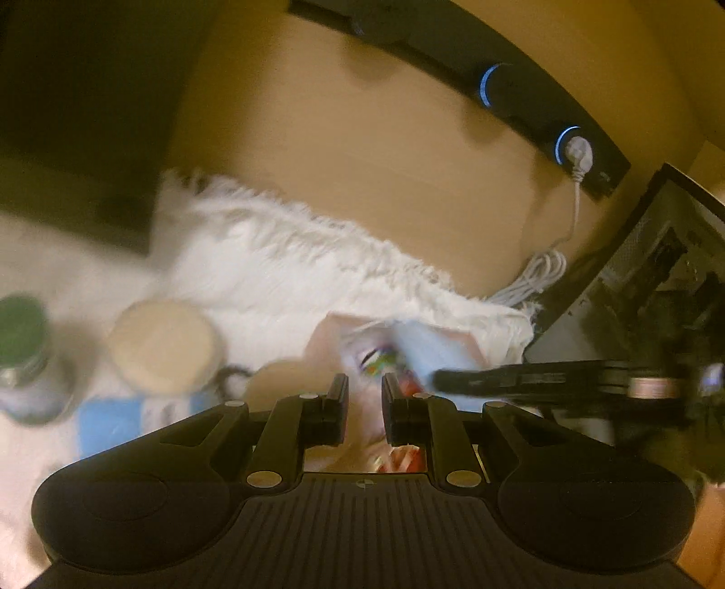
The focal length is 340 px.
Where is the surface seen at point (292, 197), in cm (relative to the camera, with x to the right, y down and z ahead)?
(-8.4, -12.3, 37.2)

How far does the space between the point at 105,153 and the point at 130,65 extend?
0.071 metres

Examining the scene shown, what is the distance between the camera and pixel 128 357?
21.8 centimetres

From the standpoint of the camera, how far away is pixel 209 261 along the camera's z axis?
317 millimetres

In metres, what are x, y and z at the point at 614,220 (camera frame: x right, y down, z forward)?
(0.409, -0.136, 0.430)

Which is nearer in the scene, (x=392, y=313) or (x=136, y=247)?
(x=136, y=247)

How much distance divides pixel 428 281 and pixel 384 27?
320 mm

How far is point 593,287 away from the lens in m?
0.410

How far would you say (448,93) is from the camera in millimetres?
307

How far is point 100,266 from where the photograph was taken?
0.861ft

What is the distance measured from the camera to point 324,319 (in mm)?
379

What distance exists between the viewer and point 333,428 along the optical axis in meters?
0.098

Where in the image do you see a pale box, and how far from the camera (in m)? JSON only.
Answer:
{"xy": [470, 345], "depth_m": 0.389}

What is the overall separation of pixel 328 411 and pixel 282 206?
0.917ft

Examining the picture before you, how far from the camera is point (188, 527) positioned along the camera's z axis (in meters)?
0.042

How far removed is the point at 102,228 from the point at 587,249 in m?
0.637

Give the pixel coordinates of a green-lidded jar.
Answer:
(23, 357)

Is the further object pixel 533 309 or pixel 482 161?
pixel 533 309

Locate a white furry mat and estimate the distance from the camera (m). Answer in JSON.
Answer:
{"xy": [281, 272], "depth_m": 0.353}
